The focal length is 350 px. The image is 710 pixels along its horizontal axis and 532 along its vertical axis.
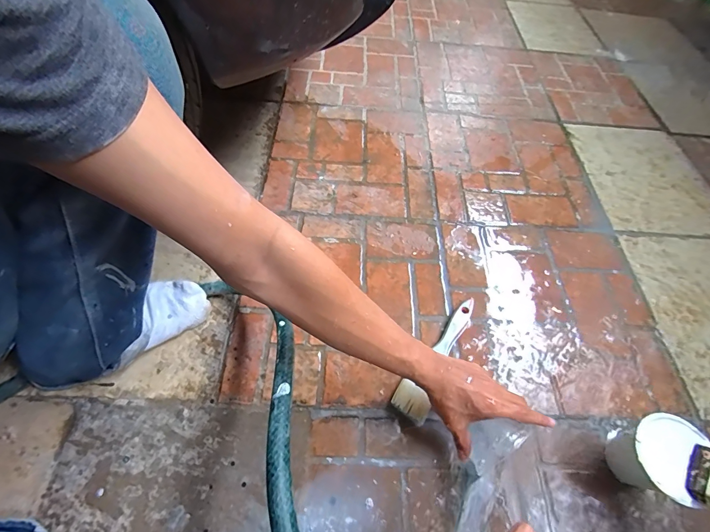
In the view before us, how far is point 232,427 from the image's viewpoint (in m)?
0.456

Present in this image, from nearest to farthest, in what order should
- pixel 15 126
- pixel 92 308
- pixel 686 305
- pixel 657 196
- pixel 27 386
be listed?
1. pixel 15 126
2. pixel 92 308
3. pixel 27 386
4. pixel 686 305
5. pixel 657 196

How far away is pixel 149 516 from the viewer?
0.404m

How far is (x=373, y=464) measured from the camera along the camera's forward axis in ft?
1.466

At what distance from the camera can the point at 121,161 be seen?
18.0 centimetres

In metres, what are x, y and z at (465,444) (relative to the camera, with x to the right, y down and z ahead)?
(0.129, 0.208, 0.419)

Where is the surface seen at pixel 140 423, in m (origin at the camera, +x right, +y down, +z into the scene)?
(-0.272, 0.199, 0.452)

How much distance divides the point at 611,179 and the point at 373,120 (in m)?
0.521

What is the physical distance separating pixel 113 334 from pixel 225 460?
0.665ft

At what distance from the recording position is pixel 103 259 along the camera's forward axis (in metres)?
0.300

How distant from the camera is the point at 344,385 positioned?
0.493 meters

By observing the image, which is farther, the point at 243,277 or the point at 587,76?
the point at 587,76

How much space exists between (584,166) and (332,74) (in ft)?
2.018

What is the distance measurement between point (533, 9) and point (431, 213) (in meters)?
1.013

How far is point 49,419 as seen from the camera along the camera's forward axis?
446 millimetres

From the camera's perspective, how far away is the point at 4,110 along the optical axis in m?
0.151

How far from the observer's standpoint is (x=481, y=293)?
57.2cm

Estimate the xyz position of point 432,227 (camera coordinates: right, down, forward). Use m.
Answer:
(0.142, -0.070, 0.644)

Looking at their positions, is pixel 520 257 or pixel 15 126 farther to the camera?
pixel 520 257

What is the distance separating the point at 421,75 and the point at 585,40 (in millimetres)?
581

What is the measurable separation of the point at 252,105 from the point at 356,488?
77.3 centimetres

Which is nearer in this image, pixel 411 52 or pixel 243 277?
pixel 243 277

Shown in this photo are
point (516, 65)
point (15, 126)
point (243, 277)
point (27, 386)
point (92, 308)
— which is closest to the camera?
point (15, 126)
